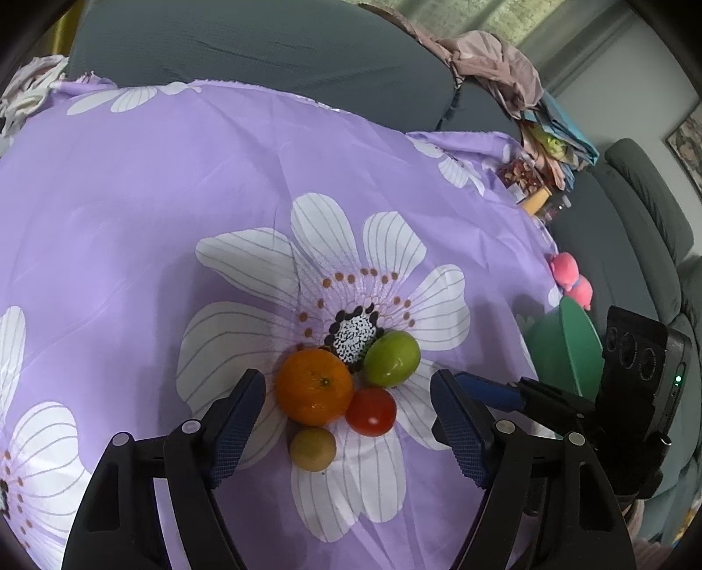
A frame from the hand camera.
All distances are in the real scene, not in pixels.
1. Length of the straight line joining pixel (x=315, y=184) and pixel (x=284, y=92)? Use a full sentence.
The distance separating pixel (x=315, y=184) and pixel (x=284, y=92) is roughly 0.269 meters.
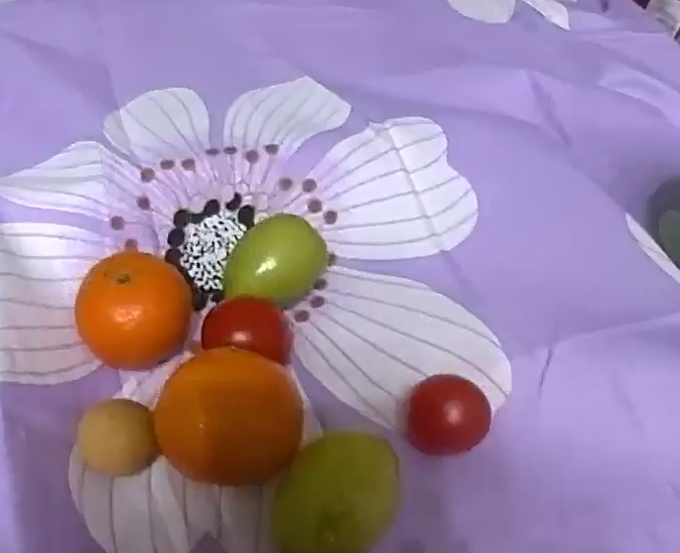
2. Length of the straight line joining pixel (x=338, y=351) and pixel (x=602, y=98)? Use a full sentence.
The distance separating pixel (x=338, y=351) and pixel (x=602, y=98) is roughly 0.303 meters.
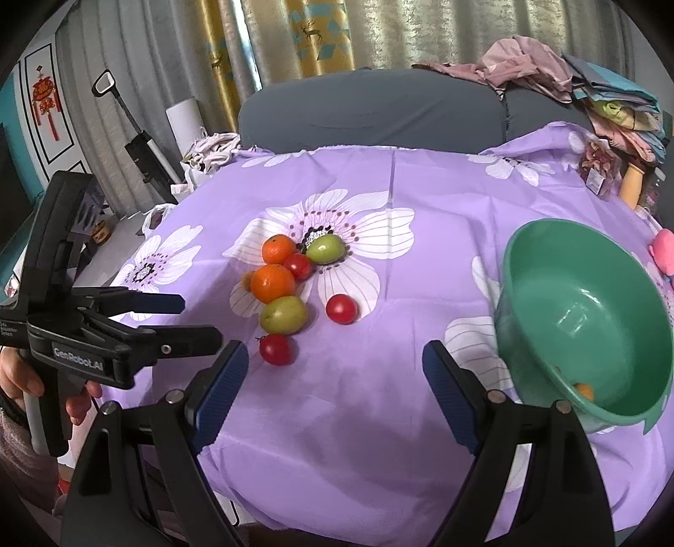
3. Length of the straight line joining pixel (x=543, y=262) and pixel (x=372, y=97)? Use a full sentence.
The distance separating pixel (x=543, y=262) and pixel (x=372, y=97) is roughly 0.569 meters.
